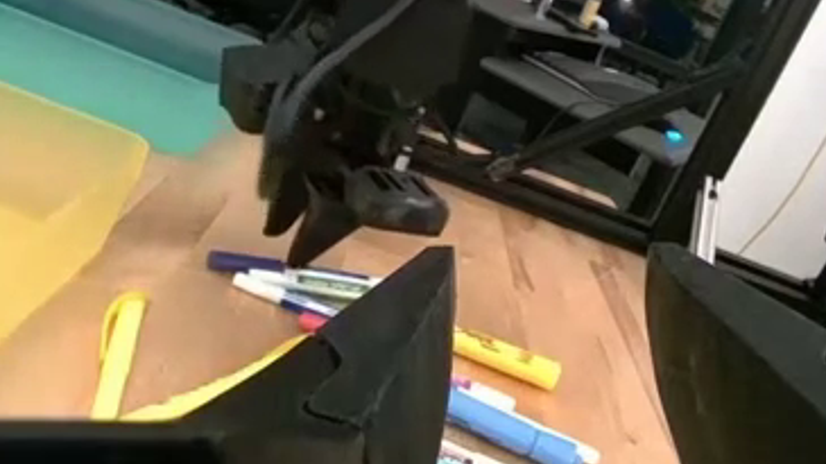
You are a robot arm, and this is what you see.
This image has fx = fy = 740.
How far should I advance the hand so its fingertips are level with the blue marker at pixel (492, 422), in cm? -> 23.0
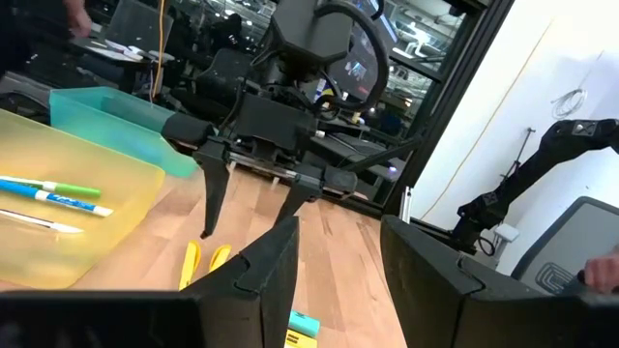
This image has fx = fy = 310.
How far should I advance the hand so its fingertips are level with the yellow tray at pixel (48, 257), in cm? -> 11.9
